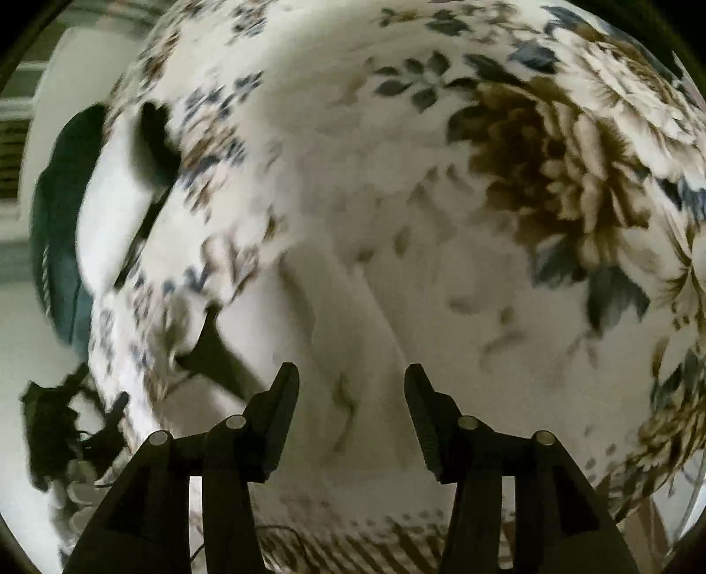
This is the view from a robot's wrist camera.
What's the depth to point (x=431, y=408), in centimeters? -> 8.4 cm
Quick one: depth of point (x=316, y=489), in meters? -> 0.234 m
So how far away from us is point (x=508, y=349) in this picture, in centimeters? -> 15.7 cm
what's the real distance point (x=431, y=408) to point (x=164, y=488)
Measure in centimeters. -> 8.9 cm
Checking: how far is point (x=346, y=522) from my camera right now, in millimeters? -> 224 mm
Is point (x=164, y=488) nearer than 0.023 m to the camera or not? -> nope
